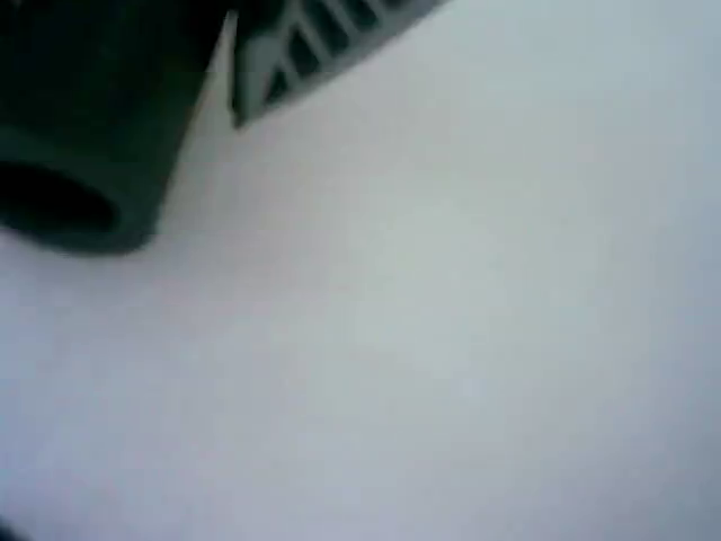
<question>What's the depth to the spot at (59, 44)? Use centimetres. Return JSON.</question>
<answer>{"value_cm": 6.3}</answer>
